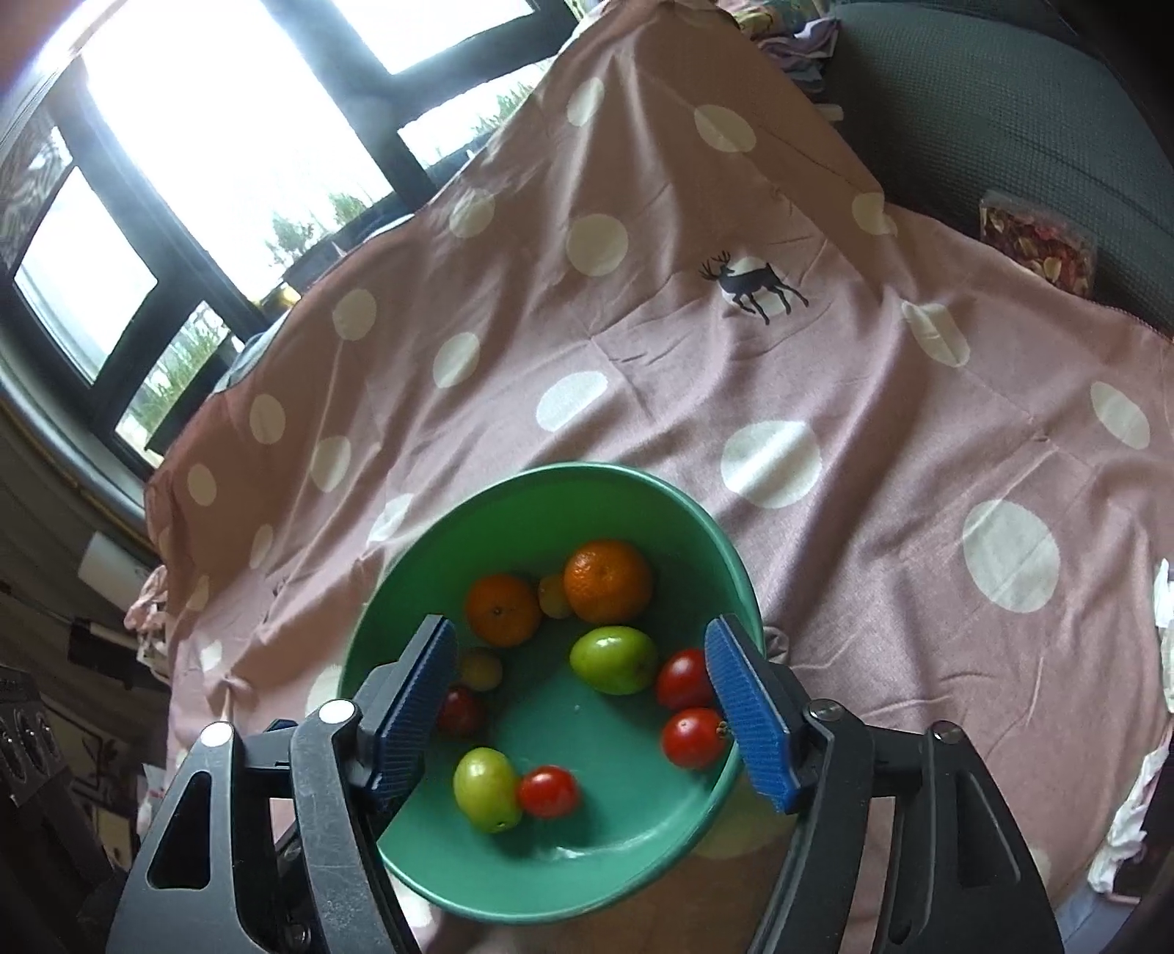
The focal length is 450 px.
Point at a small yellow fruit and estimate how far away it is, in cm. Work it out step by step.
Location: (552, 597)
Opposite edges: (546, 576), (559, 619)
Size in pixels = √((559 - 546)² + (619 - 576)²) = 45 px
True size ≈ 2.4 cm
Depth = focal length · true size / size in pixels = 450 · 2.4 / 45 = 24.0 cm
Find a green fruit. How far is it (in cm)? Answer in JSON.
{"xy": [613, 660], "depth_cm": 19.7}
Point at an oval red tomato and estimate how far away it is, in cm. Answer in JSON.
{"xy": [548, 793], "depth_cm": 17.6}
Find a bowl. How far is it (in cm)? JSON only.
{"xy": [646, 809], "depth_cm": 17.0}
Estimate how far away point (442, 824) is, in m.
0.176
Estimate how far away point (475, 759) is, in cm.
19.5
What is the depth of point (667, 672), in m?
0.190
